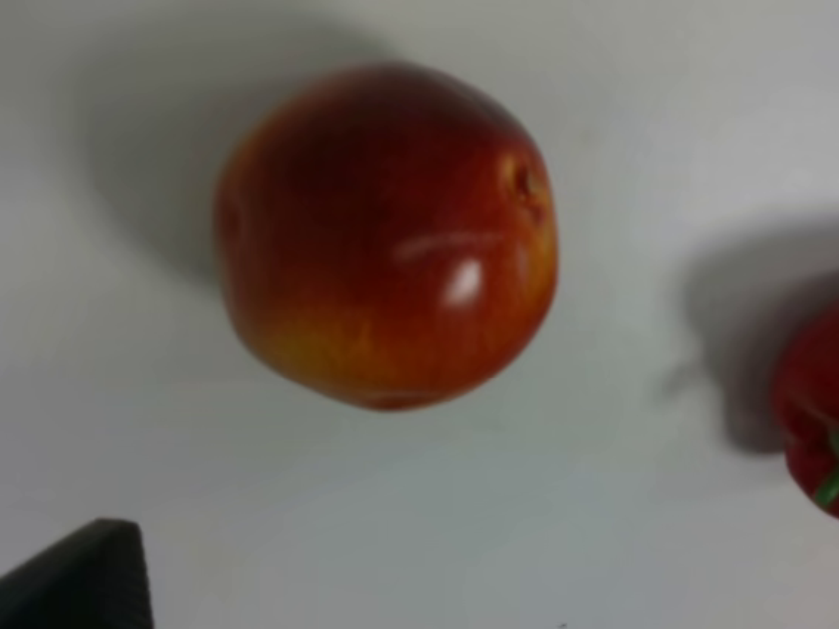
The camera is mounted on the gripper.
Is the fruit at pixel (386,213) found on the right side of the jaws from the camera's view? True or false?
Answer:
false
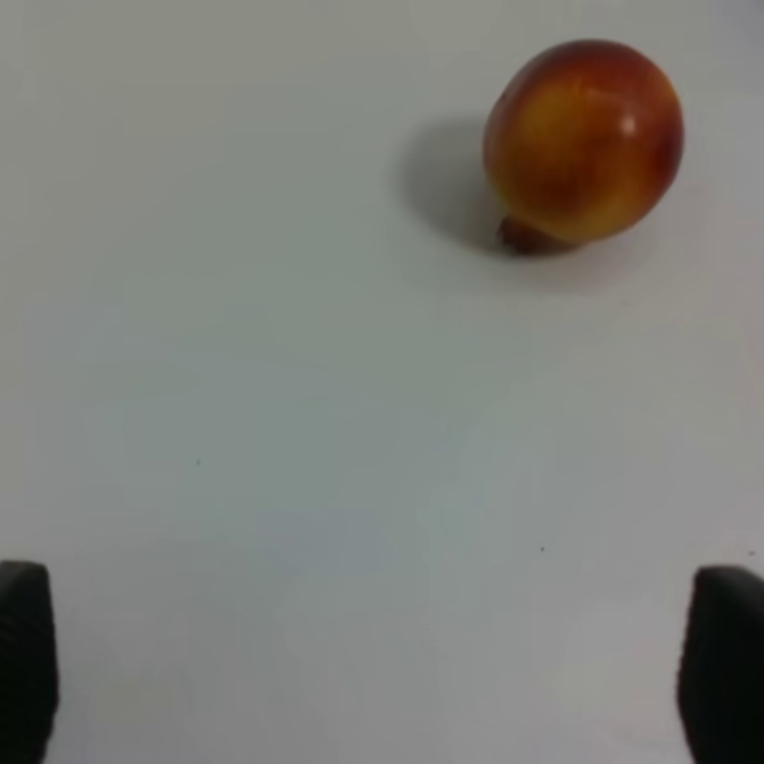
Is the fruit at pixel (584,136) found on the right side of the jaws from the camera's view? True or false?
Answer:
true
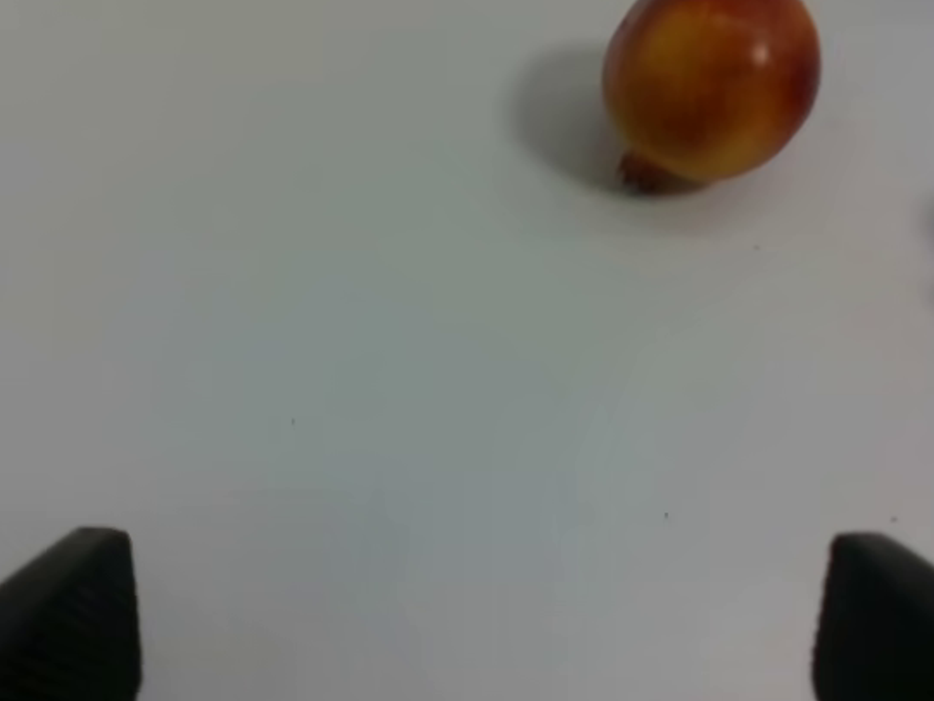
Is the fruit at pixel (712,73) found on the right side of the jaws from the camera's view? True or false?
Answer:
true
